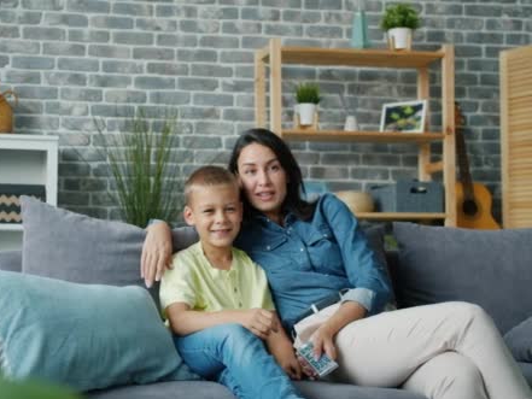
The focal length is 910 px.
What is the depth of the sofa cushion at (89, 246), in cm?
252.1
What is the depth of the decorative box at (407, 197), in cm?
453.1
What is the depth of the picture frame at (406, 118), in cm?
465.2
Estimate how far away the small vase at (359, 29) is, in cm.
461.3
